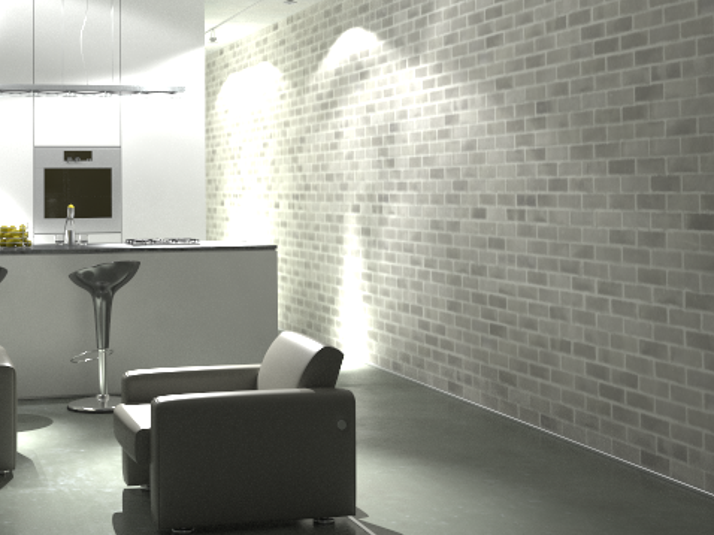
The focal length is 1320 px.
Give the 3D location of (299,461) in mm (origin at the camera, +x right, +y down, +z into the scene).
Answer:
(-236, 775, 5424)

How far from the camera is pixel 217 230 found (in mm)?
15532

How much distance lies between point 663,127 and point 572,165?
36.1 inches

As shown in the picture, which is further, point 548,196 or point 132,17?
point 132,17

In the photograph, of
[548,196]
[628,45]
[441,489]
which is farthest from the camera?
[548,196]

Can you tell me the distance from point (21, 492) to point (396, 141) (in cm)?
454

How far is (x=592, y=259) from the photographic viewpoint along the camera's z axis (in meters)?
7.00

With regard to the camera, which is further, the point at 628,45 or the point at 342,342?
the point at 342,342

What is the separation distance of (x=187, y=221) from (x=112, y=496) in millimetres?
5066

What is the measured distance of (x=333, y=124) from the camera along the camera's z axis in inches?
438

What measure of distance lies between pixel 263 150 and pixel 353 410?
8.14m

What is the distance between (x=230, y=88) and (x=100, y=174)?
14.4ft

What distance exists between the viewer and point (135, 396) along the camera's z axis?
19.7 feet

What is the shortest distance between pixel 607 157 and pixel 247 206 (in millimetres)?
7699

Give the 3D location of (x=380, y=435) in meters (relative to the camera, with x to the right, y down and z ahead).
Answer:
(0.12, 0.92, 7.47)

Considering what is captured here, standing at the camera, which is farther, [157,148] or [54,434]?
[157,148]

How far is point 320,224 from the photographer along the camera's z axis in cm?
1158

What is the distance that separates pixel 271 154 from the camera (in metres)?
13.1

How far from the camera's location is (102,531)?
17.6ft

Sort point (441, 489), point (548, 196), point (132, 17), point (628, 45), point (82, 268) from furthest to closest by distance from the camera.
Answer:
point (132, 17) → point (82, 268) → point (548, 196) → point (628, 45) → point (441, 489)

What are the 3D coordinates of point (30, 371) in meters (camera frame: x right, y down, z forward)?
(-2.14, 0.68, 8.63)

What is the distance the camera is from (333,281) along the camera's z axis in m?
11.2

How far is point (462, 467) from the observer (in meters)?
6.66
